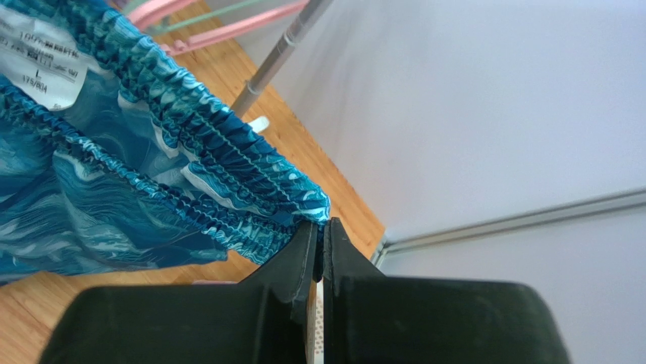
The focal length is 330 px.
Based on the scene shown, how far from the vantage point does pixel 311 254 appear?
9.6 centimetres

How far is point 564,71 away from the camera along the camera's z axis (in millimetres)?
517

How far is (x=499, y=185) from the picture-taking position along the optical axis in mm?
689

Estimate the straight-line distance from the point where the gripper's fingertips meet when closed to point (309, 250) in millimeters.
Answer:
52

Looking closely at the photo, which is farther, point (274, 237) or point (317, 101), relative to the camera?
point (317, 101)

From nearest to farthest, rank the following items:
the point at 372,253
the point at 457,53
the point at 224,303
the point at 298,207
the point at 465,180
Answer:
the point at 224,303 → the point at 298,207 → the point at 457,53 → the point at 465,180 → the point at 372,253

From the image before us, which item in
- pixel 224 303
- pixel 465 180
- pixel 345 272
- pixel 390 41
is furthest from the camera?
pixel 465 180

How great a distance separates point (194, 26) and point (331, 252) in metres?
0.81

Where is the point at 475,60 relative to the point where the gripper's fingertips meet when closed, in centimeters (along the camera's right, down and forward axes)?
(27.7, -23.0, 42.1)

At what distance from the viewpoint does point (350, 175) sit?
89.1 centimetres

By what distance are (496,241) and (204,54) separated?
0.78m

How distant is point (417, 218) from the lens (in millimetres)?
862

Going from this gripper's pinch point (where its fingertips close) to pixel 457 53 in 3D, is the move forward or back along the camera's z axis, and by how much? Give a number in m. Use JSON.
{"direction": "forward", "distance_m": 0.428}

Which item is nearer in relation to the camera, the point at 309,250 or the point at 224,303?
the point at 224,303

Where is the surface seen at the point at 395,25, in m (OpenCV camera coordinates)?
(0.143, -0.289, 0.602)

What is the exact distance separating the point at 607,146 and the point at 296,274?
691mm

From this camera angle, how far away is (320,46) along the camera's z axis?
0.71 m

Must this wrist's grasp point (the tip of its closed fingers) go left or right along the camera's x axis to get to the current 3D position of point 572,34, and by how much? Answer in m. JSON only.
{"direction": "right", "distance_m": 0.383}

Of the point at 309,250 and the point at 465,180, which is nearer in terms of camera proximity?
the point at 309,250

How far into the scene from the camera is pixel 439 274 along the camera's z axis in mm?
746

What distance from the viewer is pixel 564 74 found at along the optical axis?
0.52 m

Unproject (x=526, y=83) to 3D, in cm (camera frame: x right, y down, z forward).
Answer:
(35.6, -16.6, 55.3)

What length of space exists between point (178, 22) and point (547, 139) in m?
0.80

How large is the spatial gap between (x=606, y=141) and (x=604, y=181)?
0.09 m

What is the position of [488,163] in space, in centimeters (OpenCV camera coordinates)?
(35.3, -3.6, 67.1)

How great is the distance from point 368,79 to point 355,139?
0.16m

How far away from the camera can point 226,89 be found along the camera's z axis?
75.1 centimetres
